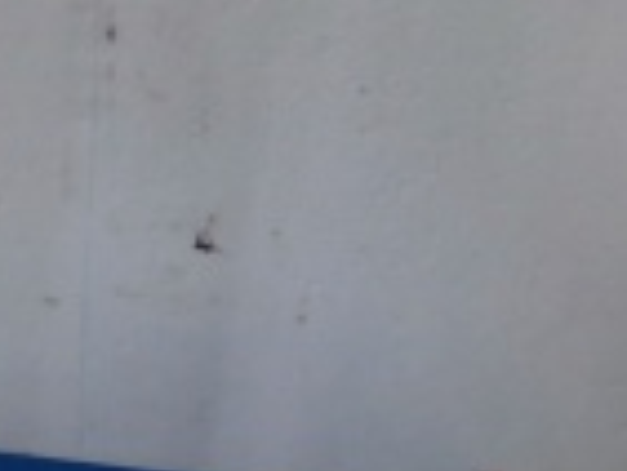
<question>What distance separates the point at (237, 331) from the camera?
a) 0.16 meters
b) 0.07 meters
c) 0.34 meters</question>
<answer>c)</answer>
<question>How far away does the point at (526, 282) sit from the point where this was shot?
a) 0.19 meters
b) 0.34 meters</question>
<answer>b)</answer>
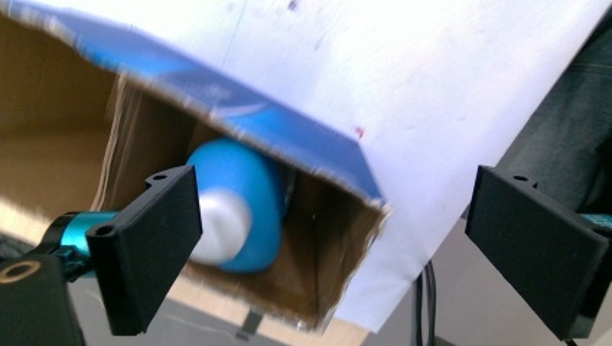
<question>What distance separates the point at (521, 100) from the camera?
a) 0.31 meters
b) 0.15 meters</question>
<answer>a)</answer>
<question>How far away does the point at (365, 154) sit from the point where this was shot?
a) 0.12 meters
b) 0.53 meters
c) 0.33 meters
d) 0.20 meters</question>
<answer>c)</answer>
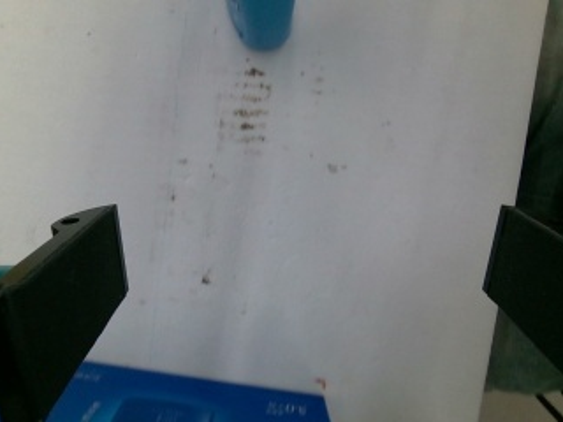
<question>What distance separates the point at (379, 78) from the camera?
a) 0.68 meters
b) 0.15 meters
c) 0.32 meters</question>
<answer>c)</answer>
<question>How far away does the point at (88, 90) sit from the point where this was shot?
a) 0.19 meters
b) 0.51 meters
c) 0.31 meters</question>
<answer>c)</answer>
